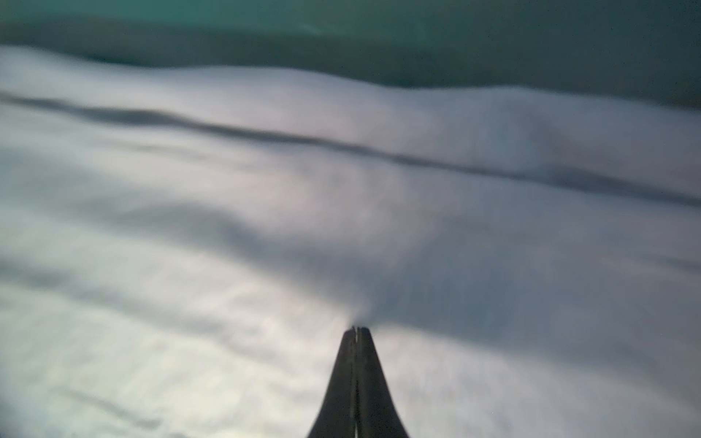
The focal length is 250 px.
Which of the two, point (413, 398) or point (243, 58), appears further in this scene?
point (413, 398)

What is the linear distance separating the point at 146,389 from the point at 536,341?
0.692ft

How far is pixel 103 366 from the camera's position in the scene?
0.504 feet

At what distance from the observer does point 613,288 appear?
0.232ft

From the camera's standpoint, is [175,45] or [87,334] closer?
[175,45]

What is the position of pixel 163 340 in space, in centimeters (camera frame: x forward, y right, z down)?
(12.6, -9.7, 6.5)

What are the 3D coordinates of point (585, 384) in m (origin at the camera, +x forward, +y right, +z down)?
(0.084, 0.080, 0.058)

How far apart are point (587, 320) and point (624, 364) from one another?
2.0cm

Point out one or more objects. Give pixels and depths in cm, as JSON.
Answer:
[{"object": "grey tee", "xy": [265, 190], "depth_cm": 8.4}]

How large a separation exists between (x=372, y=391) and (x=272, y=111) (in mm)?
79

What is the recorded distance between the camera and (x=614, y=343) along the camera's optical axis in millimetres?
76

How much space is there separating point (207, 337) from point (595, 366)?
0.155 m

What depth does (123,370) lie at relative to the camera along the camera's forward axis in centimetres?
14.9

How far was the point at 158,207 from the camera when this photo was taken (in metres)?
0.096

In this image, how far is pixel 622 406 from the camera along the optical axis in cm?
8.4

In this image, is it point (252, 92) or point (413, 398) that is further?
point (413, 398)

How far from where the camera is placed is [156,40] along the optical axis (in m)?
0.074

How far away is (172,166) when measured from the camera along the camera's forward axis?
8.7 cm
